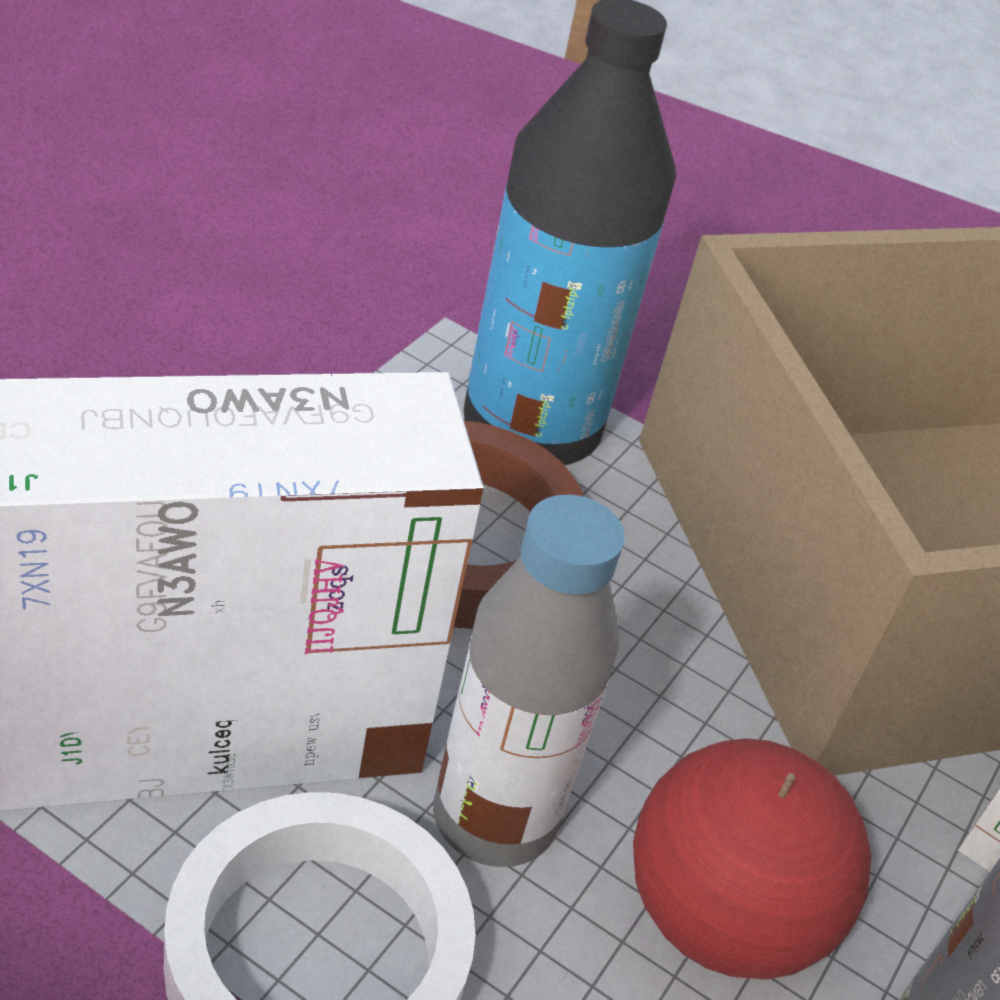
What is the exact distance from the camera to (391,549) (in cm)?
47.2

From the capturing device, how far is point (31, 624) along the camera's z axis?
0.461m

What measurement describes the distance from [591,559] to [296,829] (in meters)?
0.152

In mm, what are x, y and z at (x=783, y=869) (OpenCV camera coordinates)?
(91, 118, 479)

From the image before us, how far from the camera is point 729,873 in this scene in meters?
0.480

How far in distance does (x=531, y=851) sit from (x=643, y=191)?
264 millimetres

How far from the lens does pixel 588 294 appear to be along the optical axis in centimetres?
63.2

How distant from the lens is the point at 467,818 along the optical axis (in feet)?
1.732

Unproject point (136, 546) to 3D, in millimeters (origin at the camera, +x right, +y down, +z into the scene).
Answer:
(-109, 14, 447)

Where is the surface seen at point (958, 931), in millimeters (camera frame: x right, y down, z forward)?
(147, 138, 478)

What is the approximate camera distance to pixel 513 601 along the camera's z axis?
18.35 inches

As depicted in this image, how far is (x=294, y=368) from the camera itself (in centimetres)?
72.3

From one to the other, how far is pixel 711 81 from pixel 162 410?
2.398 metres

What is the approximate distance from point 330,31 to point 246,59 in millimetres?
71

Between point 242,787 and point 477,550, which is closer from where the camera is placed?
point 242,787

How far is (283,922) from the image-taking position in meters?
0.512

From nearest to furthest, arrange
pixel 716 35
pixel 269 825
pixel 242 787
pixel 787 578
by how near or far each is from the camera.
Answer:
1. pixel 269 825
2. pixel 242 787
3. pixel 787 578
4. pixel 716 35

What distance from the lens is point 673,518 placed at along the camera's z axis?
2.264 feet

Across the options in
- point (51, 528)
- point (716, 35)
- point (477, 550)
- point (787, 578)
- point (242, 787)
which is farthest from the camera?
point (716, 35)

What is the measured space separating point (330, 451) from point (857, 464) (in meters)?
0.204

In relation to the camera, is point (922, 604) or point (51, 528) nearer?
point (51, 528)

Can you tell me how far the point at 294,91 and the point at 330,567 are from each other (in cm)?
51.8
